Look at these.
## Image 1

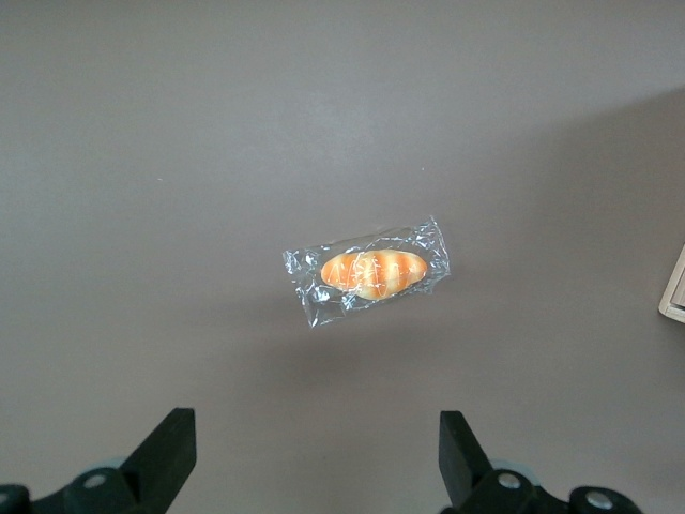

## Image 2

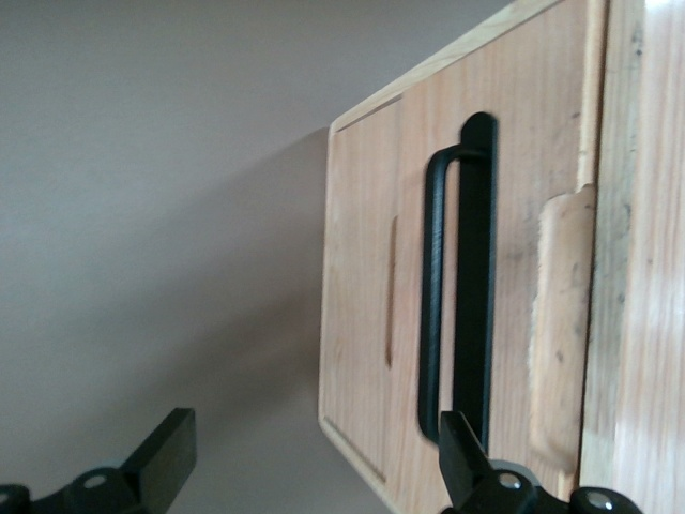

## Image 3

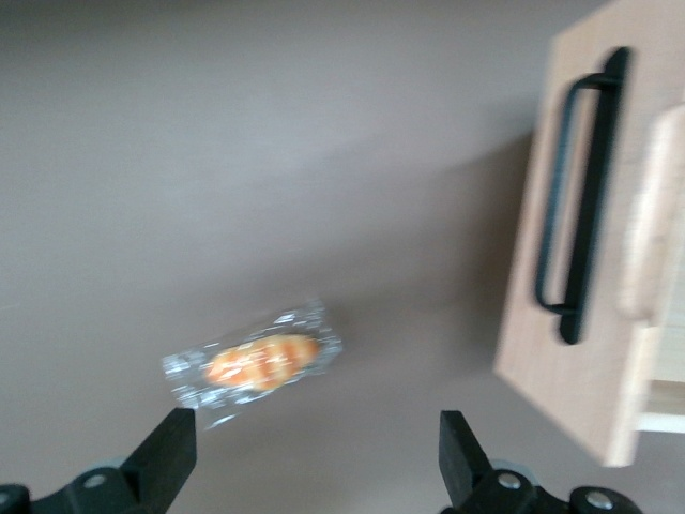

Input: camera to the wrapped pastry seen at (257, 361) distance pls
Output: 48.6cm
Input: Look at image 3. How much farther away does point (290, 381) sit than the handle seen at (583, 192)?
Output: 20.2cm
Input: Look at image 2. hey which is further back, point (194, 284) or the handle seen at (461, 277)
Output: Point (194, 284)
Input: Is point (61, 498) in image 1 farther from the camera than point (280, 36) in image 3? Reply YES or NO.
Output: NO
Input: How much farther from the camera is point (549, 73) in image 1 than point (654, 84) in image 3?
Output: 23.7cm
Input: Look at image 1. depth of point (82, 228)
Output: 51.8cm
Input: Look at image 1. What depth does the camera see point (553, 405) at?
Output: 56.0cm
